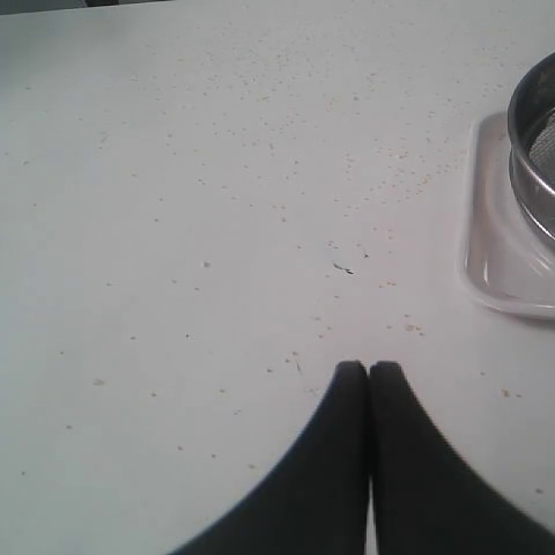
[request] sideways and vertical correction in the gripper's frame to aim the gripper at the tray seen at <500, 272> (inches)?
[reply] Move the gripper 3.0 in to the right and 2.0 in down.
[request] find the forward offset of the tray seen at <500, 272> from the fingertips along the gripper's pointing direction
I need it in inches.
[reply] Roughly 7.6 in ahead of the tips.
